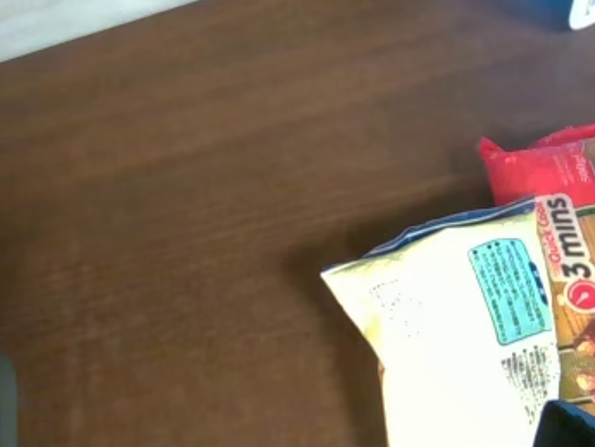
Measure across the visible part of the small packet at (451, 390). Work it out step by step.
Actual span ≈ 9.5 cm
Opposite edges: (386, 404), (558, 368)
Apparent span = sqrt((558 - 386)^2 + (404 - 368)^2) = 176 px
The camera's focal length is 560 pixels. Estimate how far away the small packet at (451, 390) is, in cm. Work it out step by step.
Depth = focal length * actual span / apparent span = 560 * 9.5 / 176 = 30.2 cm
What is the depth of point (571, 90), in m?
0.408
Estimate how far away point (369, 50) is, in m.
0.450
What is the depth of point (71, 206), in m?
0.440
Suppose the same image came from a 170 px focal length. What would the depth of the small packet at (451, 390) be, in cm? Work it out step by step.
Depth = focal length * actual span / apparent span = 170 * 9.5 / 176 = 9.2 cm
